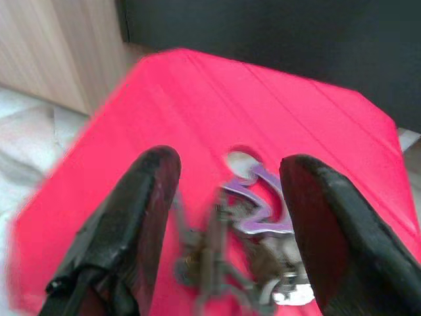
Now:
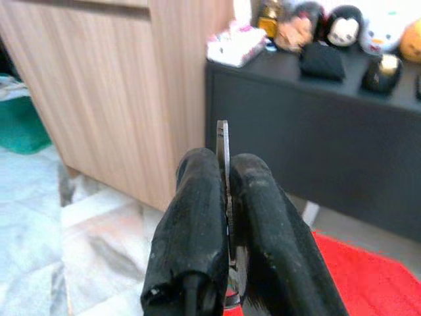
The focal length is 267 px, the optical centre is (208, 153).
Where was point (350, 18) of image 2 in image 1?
out of view
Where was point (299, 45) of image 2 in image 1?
out of view
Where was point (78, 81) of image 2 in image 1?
out of view
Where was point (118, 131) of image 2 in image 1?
out of view
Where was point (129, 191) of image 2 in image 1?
[24, 84]
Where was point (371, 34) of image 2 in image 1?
out of view
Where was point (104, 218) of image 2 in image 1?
out of view
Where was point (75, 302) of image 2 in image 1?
out of view
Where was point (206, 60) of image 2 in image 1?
out of view
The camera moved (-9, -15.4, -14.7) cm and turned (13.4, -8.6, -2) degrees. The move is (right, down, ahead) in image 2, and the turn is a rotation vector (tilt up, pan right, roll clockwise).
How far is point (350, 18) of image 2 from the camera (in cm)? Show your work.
Match in image 1: out of view, so can't triangulate
Estimated depth ≈ 74.4 cm
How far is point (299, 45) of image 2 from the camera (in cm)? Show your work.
Match in image 1: out of view, so can't triangulate
Estimated depth ≈ 74.6 cm
